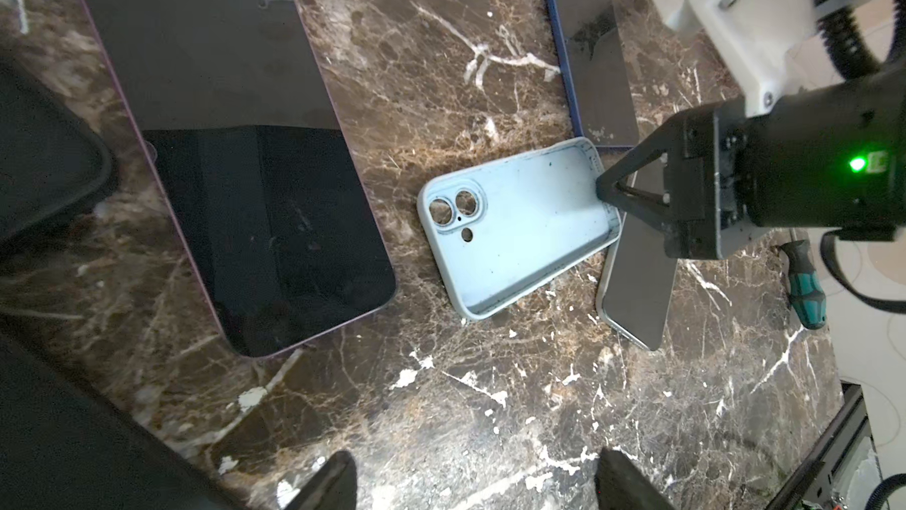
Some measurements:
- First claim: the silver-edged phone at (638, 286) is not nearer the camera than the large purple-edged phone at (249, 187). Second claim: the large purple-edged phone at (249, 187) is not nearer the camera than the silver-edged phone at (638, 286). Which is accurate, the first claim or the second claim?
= the first claim
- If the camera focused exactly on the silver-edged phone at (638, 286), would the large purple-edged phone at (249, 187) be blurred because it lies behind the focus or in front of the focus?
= in front of the focus
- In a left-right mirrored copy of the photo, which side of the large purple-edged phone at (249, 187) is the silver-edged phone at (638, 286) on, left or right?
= left
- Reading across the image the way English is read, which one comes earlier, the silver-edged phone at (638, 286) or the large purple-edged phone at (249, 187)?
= the large purple-edged phone
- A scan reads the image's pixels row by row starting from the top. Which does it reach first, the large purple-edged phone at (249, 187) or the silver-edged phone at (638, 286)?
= the large purple-edged phone
